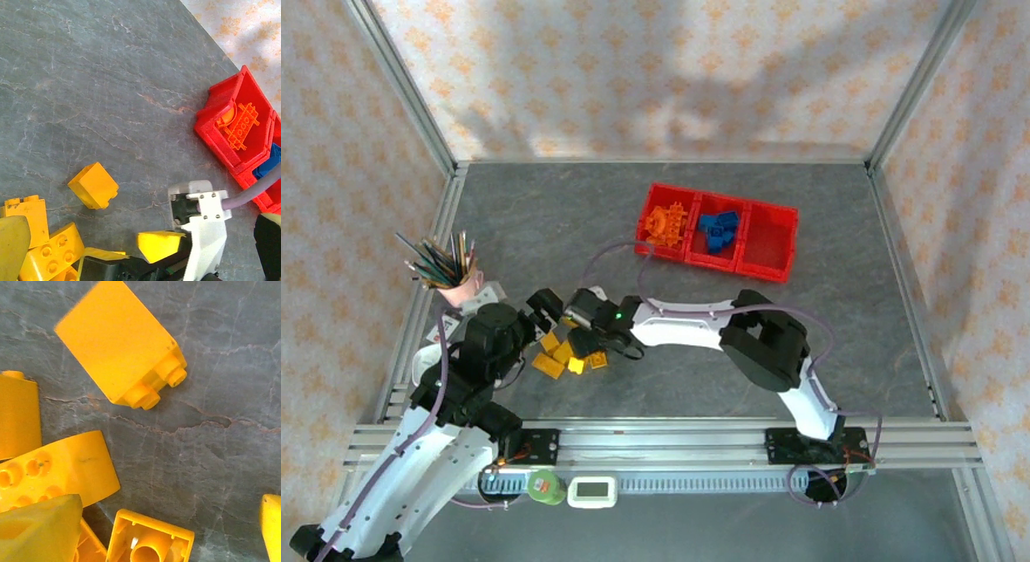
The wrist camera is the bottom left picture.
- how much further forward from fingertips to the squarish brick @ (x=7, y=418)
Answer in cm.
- 2.4cm
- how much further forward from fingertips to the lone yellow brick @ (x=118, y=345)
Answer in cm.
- 1.7cm
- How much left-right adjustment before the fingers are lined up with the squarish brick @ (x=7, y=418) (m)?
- left: 0.074m
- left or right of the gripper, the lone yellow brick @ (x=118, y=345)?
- left
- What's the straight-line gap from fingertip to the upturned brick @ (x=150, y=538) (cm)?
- 2.2cm
